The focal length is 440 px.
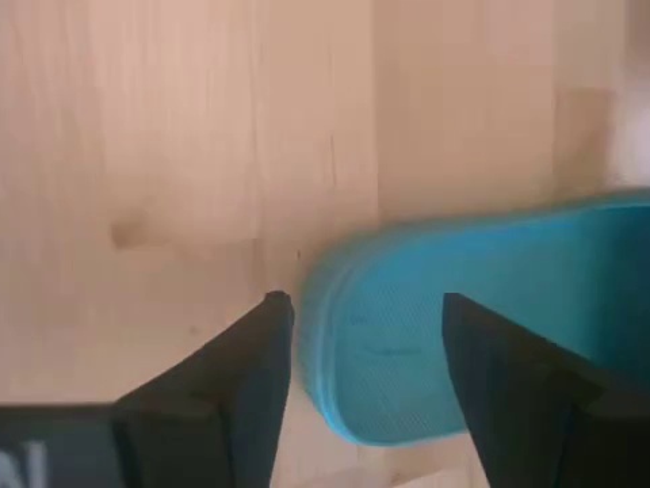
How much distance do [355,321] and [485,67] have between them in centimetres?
11.9

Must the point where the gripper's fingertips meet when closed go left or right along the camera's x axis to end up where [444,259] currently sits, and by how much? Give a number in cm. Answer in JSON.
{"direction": "right", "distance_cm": 3.5}

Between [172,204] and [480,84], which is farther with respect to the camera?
[480,84]

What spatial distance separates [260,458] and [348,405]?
9.1cm

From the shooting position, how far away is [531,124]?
19.6 cm

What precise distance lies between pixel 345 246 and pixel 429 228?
0.034 m

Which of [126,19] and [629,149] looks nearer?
[126,19]

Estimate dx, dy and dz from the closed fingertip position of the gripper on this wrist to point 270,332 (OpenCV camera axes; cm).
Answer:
(-2.2, -0.3, -2.9)

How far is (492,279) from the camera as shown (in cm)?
18.3

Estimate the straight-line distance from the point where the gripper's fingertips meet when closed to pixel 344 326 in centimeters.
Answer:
5.4

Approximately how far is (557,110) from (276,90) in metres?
0.133

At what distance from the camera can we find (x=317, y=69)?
0.517 ft

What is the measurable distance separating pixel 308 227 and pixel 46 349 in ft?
0.303

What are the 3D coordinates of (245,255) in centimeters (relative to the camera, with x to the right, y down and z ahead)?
(-2.8, 0.4, 15.6)

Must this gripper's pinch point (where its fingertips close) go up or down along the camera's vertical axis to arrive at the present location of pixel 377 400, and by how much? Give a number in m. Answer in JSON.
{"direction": "down", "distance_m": 0.040}

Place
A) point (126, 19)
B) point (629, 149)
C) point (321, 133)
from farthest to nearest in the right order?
point (629, 149), point (321, 133), point (126, 19)

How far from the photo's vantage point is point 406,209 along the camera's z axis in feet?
0.584

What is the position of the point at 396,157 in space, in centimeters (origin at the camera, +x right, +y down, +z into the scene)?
(2.8, -3.4, 17.3)

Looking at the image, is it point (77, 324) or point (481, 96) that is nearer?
point (77, 324)

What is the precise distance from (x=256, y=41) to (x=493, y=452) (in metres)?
0.138

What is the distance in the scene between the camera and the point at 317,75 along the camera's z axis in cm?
15.8

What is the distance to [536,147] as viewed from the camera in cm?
19.9

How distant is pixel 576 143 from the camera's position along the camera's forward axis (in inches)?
8.18

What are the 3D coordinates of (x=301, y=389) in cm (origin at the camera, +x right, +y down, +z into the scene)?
(-0.9, 5.6, 17.0)

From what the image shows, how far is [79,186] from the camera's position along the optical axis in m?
0.135

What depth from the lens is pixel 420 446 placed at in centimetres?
19.4

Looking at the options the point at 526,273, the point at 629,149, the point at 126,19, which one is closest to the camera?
the point at 126,19
